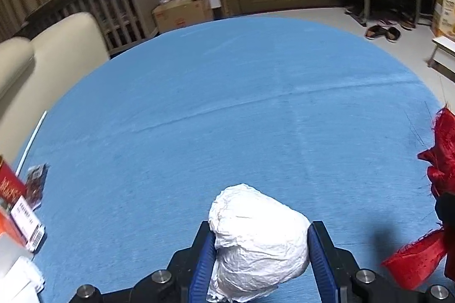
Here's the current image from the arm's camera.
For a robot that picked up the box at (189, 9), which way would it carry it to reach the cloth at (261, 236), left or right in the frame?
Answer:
right
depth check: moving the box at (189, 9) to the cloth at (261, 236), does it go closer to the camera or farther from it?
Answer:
closer
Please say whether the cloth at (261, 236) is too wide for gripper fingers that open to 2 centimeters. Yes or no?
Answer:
Yes.
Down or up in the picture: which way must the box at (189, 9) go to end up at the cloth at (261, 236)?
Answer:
down
